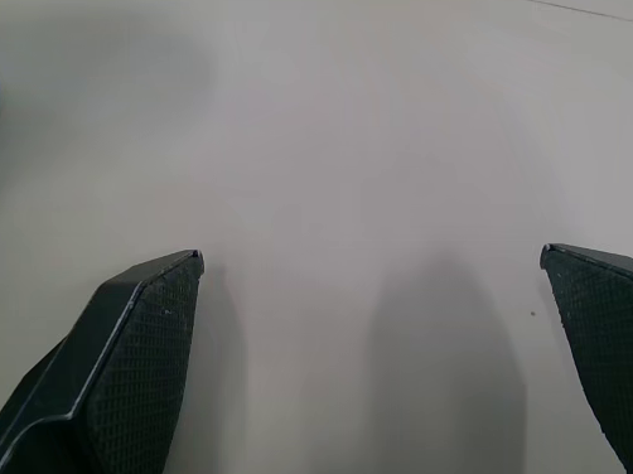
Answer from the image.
The z-distance from the camera to the spot at pixel [352, 279] is 4 inches.
Between the spot at pixel [624, 295] and the spot at pixel [291, 398], the nearer to the camera turns out to be the spot at pixel [624, 295].
Along the camera's viewing axis, the spot at pixel [428, 346] is 4 inches out.
Comparing how far the spot at pixel [347, 318] and the spot at pixel [156, 388] are from the camera, the farther is the spot at pixel [347, 318].
The direct distance between the spot at pixel [428, 346] and the spot at pixel [185, 440] works out to 2 inches.
In camera coordinates, the spot at pixel [185, 440] has a depth of 3 inches.
In the real scene, the spot at pixel [624, 295] and the spot at pixel [347, 318] are separated by 2 inches, point to point.
